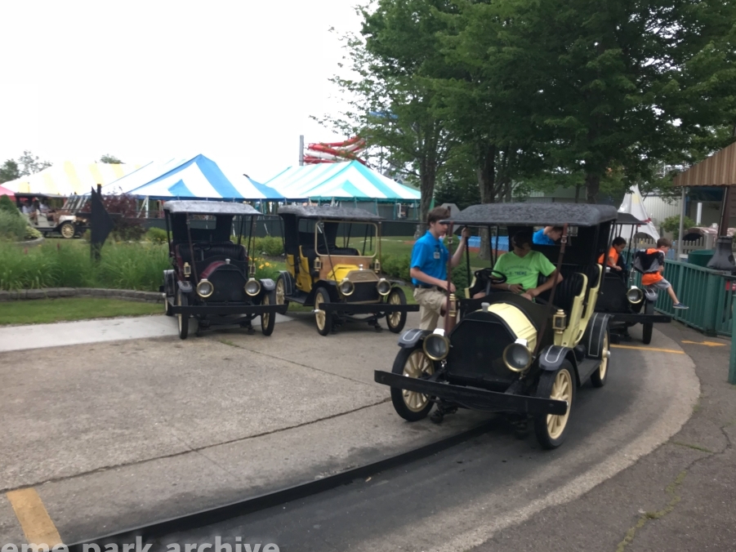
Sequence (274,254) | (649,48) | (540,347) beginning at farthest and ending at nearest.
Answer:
(274,254)
(649,48)
(540,347)

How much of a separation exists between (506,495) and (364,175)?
2859 centimetres

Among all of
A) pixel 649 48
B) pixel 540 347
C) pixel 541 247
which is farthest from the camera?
pixel 649 48

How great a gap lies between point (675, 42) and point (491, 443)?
34.7ft

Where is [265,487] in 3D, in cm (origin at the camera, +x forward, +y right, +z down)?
(468, -72, 148)

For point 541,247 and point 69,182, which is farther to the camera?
point 69,182

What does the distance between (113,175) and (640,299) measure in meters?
35.3

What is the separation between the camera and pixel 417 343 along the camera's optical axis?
606 cm

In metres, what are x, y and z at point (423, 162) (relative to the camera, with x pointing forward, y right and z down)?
(21.11, 1.76, -3.62)

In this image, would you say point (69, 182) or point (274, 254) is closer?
point (274, 254)

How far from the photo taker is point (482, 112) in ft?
47.1

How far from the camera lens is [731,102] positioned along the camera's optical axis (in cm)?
1272

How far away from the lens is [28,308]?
430 inches

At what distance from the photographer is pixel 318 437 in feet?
18.9

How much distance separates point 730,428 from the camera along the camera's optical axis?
6371 millimetres

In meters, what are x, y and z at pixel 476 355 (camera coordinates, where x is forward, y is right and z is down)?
(5.70, 0.92, 0.68)

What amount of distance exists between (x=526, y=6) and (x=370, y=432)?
9.84m

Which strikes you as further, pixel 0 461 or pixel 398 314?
pixel 398 314

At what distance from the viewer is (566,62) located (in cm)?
1270

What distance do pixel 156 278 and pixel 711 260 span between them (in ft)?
34.8

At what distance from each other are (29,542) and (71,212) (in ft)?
96.8

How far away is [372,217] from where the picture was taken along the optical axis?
1119 centimetres

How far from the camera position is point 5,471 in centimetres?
474
